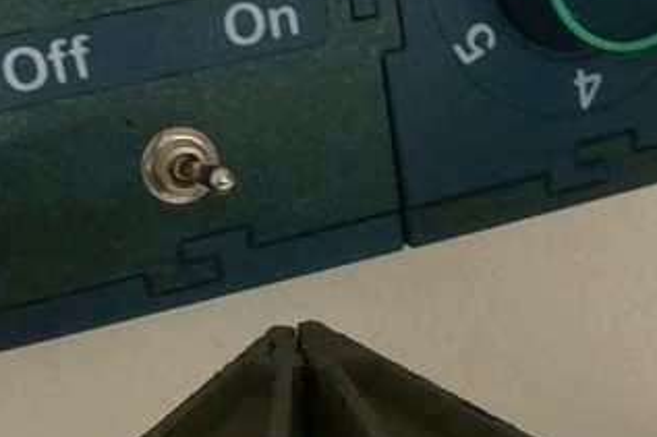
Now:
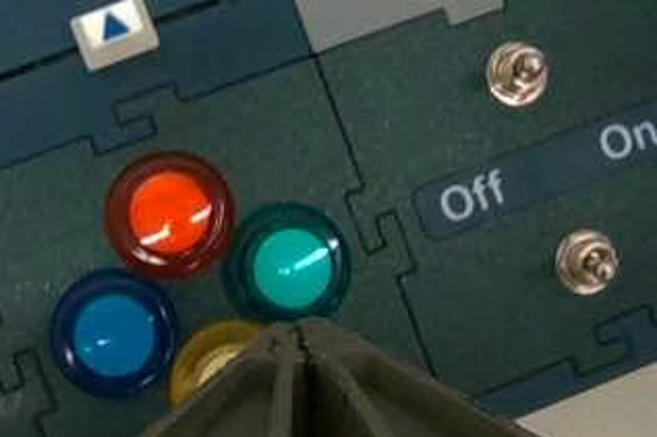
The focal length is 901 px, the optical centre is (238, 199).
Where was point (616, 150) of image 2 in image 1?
[243, 34]
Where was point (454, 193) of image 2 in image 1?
[23, 56]
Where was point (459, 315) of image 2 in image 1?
[10, 208]
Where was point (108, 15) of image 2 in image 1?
out of view
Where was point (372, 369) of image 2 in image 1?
on the gripper
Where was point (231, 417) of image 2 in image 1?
on the gripper
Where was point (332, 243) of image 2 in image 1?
out of view
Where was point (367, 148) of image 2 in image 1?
out of view
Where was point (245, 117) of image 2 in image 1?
out of view
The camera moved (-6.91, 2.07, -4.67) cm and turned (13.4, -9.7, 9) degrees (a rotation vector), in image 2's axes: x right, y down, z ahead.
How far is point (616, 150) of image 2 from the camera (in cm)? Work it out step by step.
Match in image 1: (243, 34)
Lens distortion: small
Corrected for the turn = (243, 34) rotated by (-13.4, 9.7, -9) degrees = (387, 235)
Shift in x = 387 - 616 = -229 px
Pixels from centre = 387 - 238 = 149 px
Depth = (focal length * move right - pixels from centre * move ahead) / shift = (901 * (-6.91) - 149 * (-4.67)) / (-229) = (-6225.91 - (-695.83)) / (-229) = -5530.08 / (-229) = 24.1 cm
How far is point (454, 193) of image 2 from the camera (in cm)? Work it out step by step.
Match in image 1: (23, 56)
Lens distortion: small
Corrected for the turn = (23, 56) rotated by (-13.4, 9.7, -9) degrees = (178, 291)
Shift in x = 178 - 454 = -276 px
Pixels from centre = 178 - 238 = -60 px
Depth = (focal length * move right - pixels from centre * move ahead) / shift = (901 * (-6.91) - (-60) * (-4.67)) / (-276) = (-6225.91 - 280.2) / (-276) = -6506.11 / (-276) = 23.6 cm
